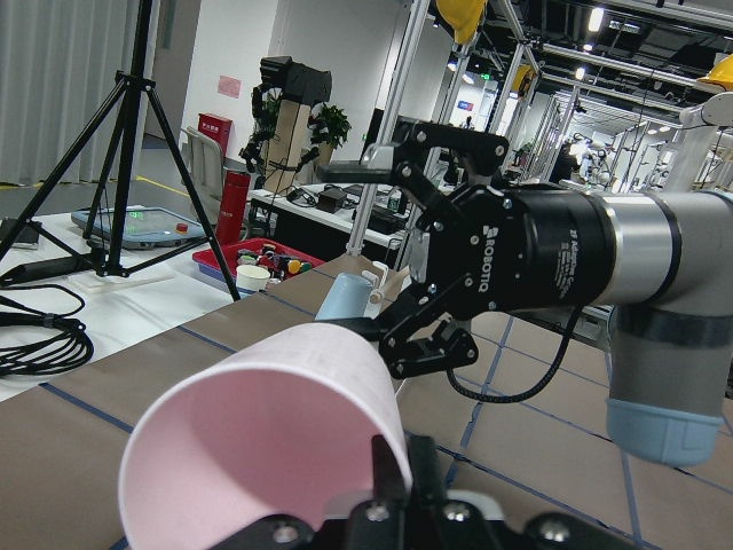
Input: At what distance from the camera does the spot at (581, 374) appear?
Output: The spot at (581, 374) sits about 113.1 cm away.
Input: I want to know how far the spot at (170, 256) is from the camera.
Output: 104.8 cm.
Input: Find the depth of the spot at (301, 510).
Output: 20.1 cm or so.
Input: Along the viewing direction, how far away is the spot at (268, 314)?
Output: Somewhere near 98.4 cm.
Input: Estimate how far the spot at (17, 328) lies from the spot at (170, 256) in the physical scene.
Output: 28.8 cm or so.
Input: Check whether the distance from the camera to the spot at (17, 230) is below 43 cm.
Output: No
